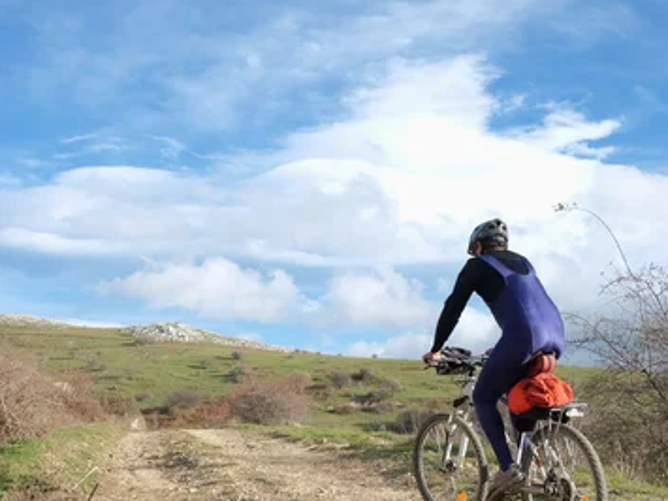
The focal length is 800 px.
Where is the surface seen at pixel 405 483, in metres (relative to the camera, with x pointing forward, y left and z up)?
(10.10, -0.89, -2.87)

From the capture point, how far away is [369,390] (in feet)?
200

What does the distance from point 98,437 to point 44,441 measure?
2650mm

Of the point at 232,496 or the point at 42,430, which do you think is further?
the point at 42,430

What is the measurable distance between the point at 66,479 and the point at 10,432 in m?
7.77

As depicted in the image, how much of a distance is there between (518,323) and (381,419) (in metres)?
38.7

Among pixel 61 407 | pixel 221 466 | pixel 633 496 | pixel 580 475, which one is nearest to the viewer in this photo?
pixel 580 475

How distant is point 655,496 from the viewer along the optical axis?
7.64m

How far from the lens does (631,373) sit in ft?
38.8

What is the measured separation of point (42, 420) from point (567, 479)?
52.6ft

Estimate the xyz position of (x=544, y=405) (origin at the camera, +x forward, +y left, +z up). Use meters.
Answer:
(6.20, -1.61, -1.18)

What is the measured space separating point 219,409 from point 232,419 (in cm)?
215

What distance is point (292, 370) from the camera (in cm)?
7647

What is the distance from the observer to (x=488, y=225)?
704 centimetres

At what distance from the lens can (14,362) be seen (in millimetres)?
25485

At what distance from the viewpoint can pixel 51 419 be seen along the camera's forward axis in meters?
20.8

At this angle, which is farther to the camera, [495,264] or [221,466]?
[221,466]

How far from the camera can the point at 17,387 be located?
20.8 m

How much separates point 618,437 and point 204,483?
6198 mm

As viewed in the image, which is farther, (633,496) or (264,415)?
(264,415)

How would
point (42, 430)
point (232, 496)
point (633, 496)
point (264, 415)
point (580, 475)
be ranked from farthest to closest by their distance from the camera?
point (264, 415) > point (42, 430) > point (232, 496) > point (633, 496) > point (580, 475)

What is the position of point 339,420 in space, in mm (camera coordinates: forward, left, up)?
(45012, -319, -9385)

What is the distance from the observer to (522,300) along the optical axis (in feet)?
21.0
